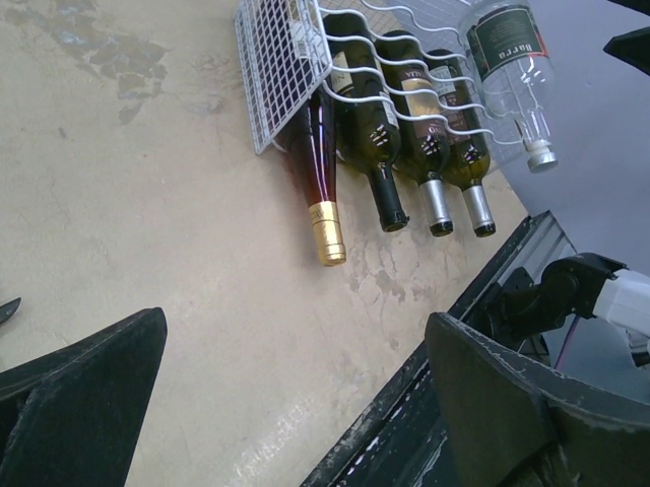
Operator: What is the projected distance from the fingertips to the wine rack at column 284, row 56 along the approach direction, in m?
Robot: 0.36
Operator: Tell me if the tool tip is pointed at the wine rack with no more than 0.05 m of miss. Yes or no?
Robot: No
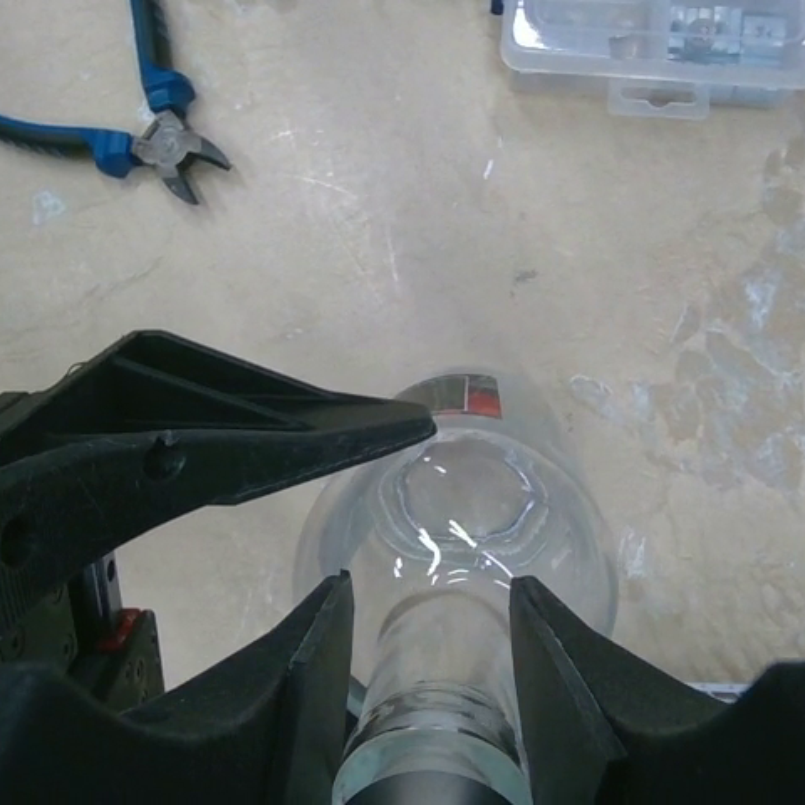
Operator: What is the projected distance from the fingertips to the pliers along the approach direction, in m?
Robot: 0.24
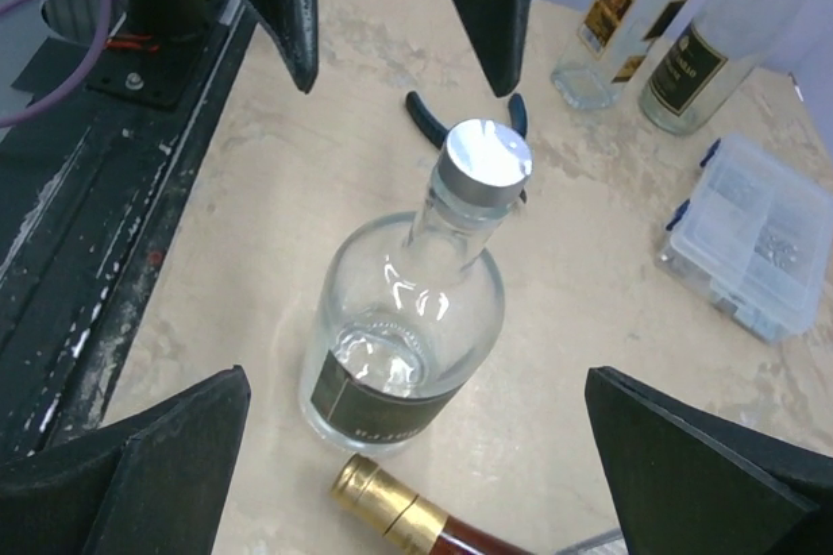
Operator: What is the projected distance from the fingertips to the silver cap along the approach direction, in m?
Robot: 0.09
